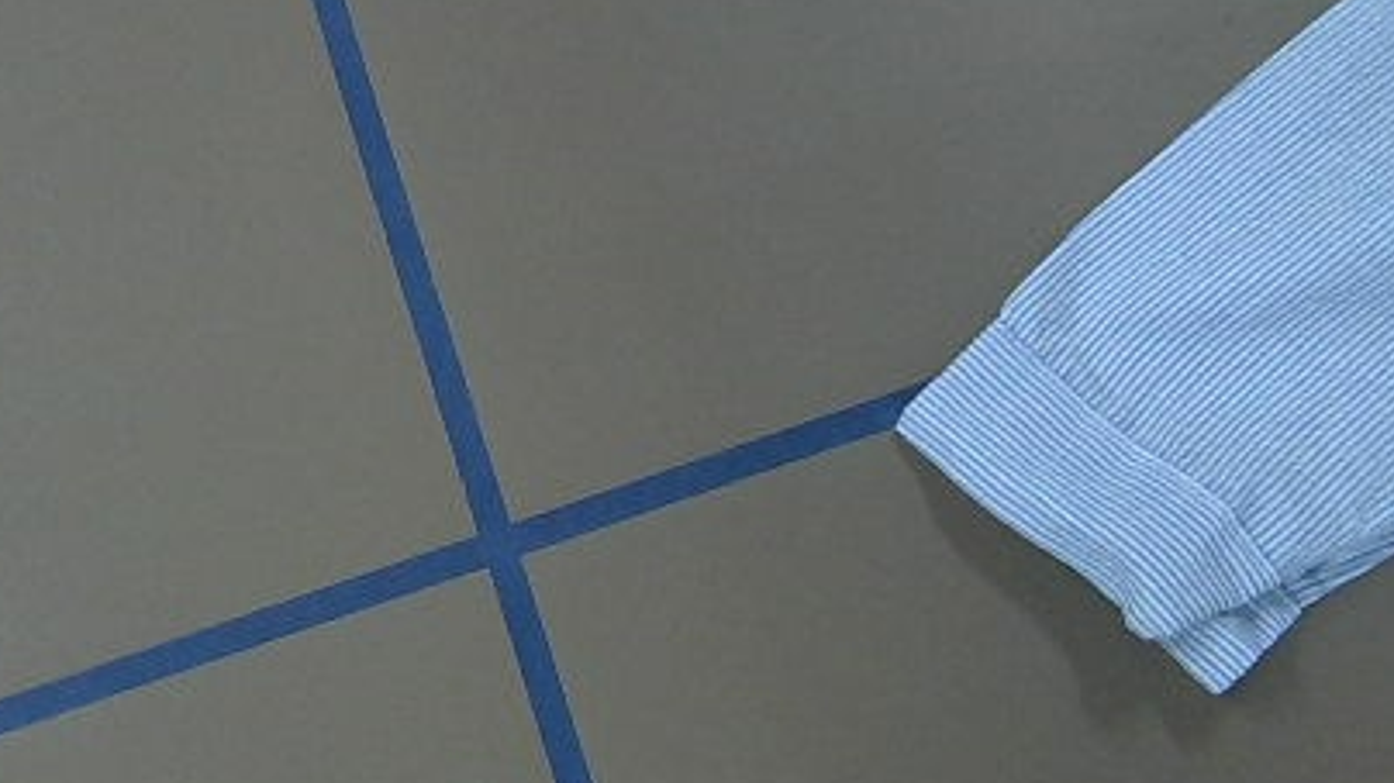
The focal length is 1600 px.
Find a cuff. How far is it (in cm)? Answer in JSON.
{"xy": [998, 422], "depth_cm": 45.2}
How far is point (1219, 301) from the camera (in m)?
0.457
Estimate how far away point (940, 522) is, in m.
0.457
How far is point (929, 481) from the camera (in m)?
0.460
